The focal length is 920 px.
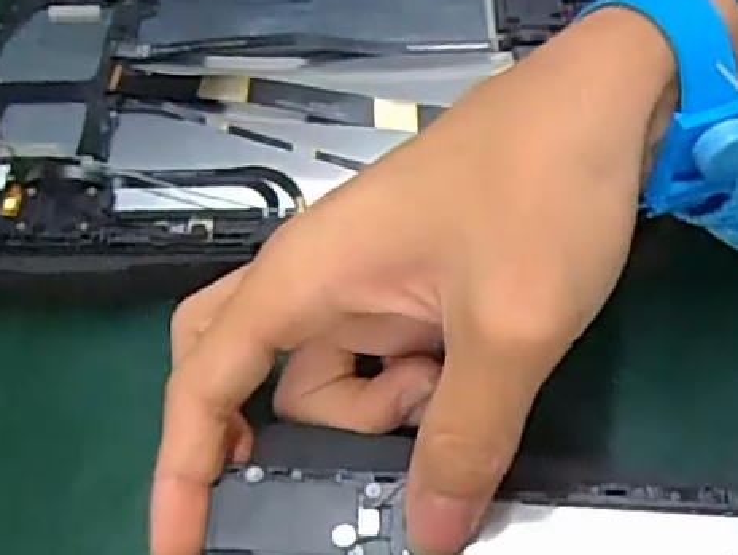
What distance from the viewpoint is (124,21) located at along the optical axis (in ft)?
1.163

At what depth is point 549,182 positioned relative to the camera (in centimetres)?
20.8

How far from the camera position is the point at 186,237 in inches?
11.59

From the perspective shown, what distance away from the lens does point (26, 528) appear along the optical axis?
0.922ft

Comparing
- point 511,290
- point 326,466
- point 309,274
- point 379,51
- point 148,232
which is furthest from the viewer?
point 379,51

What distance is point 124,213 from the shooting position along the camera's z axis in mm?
301

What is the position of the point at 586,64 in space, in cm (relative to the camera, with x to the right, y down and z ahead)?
(5.2, -5.2, 22.5)

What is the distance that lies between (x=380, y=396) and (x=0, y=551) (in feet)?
0.414

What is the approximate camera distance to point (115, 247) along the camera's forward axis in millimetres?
297

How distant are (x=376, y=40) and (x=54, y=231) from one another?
0.136 meters

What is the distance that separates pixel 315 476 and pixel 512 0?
197 mm

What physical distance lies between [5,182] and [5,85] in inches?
1.98

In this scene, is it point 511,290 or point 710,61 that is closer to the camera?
point 511,290

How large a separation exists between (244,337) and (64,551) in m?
0.099

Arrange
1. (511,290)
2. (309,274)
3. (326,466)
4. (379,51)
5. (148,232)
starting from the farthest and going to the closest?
1. (379,51)
2. (148,232)
3. (326,466)
4. (309,274)
5. (511,290)

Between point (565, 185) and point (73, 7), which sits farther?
point (73, 7)

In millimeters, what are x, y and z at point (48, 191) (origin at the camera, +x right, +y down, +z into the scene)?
(-108, -29, 306)

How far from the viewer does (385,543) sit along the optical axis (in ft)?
0.789

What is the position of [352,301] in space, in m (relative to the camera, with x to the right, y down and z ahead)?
(-0.004, 0.006, 0.226)

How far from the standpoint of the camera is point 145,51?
34.2 centimetres

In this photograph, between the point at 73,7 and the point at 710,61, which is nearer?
the point at 710,61

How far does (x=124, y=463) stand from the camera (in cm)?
28.6
